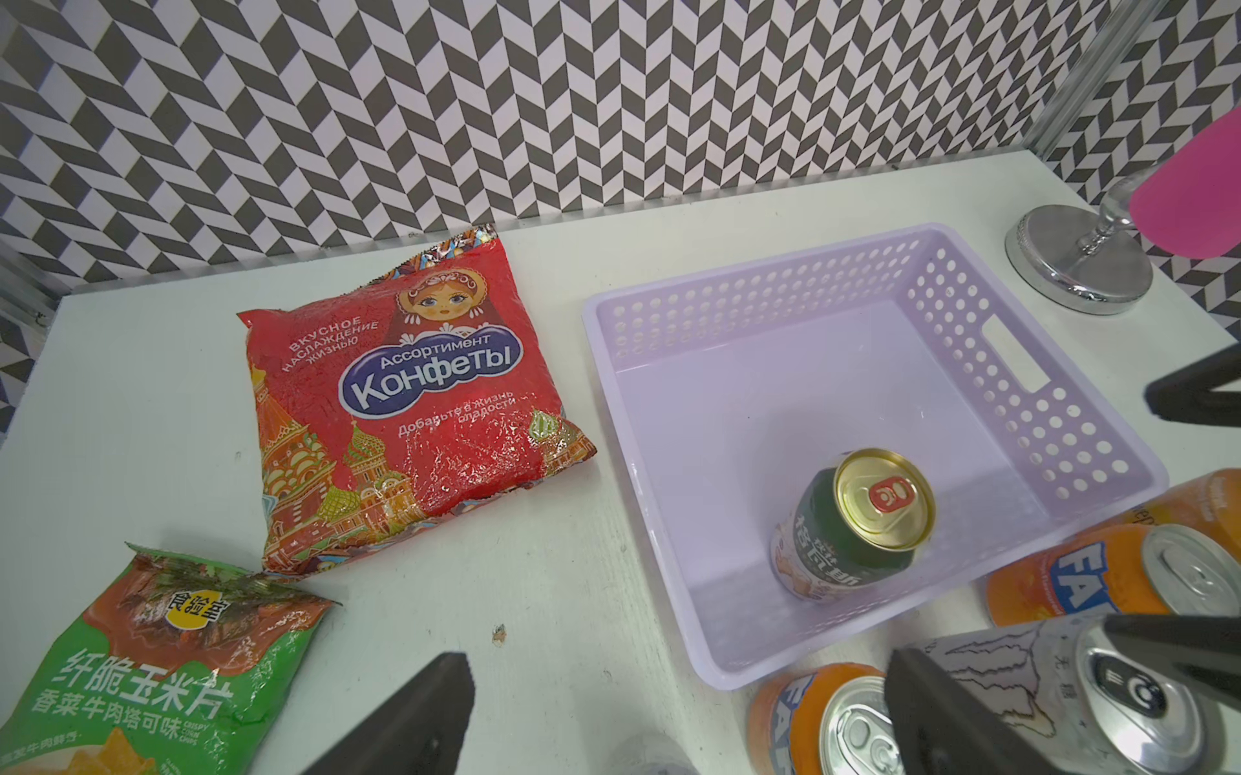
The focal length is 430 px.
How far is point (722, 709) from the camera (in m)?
0.278
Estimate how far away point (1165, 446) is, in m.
0.401
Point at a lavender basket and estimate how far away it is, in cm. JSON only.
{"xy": [769, 364], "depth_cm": 41.2}
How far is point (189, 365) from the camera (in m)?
0.371
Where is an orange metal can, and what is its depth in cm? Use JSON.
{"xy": [790, 714], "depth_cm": 21.2}
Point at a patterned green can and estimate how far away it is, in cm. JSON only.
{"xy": [859, 523], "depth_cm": 23.3}
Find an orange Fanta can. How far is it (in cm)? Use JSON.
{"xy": [1126, 569], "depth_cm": 23.5}
